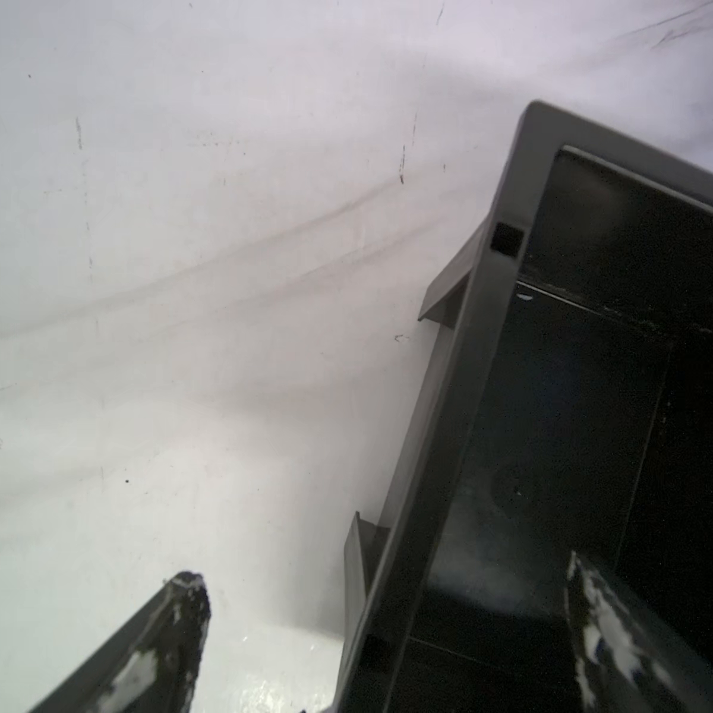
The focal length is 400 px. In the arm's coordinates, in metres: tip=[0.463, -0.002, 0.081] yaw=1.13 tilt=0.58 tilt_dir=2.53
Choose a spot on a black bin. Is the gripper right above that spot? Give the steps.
Black bin: at (661, 414)
Where the gripper would land: (363, 585)
Error right in the picture: about 0.131 m
Error up in the picture: about 0.035 m
Picture right, in the arm's axes = (cos(yaw), sin(yaw)) = (cos(1.13), sin(1.13)) = (0.427, 0.904)
Picture up, in the arm's axes = (-sin(yaw), cos(yaw)) = (-0.904, 0.427)
Move = error right * picture right + error up * picture up = 0.131 * (0.427, 0.904) + 0.035 * (-0.904, 0.427) = (0.024, 0.133) m
New position = tip + move = (0.463, -0.002) + (0.024, 0.133) = (0.487, 0.131) m
Distance to move = sqrt(0.024^2 + 0.133^2) = 0.135 m
Lined up (within 0.02 m)? 0.135 >= 0.02, so no
